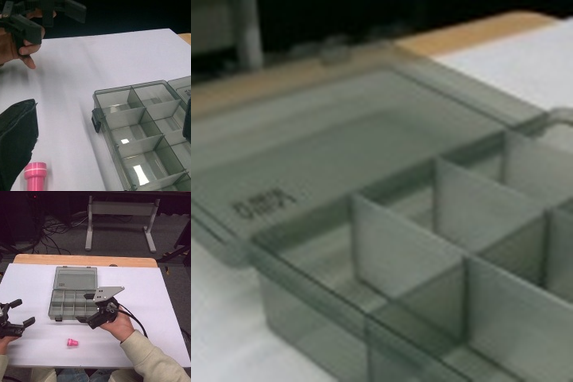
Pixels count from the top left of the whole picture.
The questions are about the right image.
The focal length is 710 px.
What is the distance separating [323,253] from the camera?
284 millimetres

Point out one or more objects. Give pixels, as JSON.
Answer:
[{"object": "box", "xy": [525, 266]}]

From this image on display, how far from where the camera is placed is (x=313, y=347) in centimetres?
25.6

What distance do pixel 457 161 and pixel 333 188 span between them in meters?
0.078

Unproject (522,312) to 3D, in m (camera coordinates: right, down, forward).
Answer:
(0.048, 0.041, 0.235)

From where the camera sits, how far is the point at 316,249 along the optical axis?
0.282 meters

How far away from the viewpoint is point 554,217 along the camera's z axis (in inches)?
10.76

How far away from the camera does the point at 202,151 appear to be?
414mm

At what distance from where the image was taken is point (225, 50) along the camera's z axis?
6.430ft

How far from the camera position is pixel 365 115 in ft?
1.499

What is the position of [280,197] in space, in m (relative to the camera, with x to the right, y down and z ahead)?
(-0.049, 0.004, 0.367)

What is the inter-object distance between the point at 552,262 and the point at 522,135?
80mm

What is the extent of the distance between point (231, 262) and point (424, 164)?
92 millimetres

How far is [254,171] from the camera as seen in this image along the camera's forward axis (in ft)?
1.288
